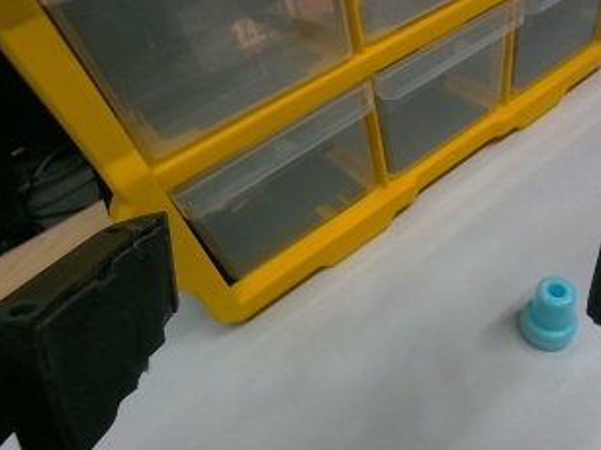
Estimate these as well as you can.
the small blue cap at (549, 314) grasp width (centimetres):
2.5
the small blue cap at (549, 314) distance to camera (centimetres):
20.1
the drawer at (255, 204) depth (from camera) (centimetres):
23.2
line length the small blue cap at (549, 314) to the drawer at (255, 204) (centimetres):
15.8
